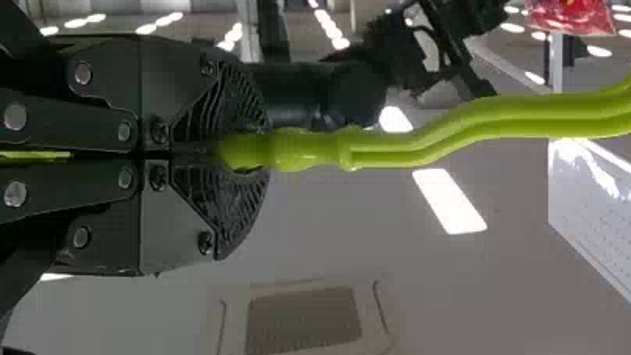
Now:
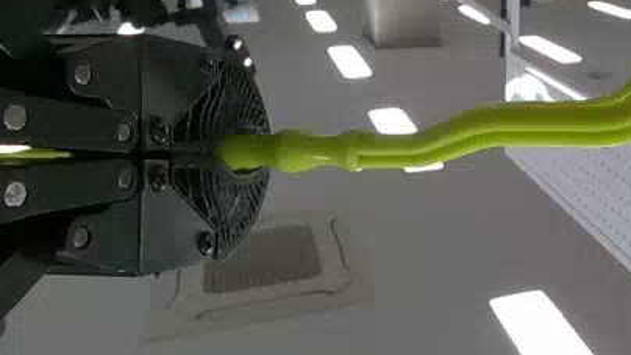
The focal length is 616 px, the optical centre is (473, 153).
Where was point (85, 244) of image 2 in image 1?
on the gripper
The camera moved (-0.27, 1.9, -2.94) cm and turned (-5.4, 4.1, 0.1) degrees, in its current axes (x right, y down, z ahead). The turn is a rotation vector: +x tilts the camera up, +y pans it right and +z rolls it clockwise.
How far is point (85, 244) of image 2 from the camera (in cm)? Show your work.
In image 1: it moves with the camera, so can't triangulate
Depth ≈ 13.8 cm
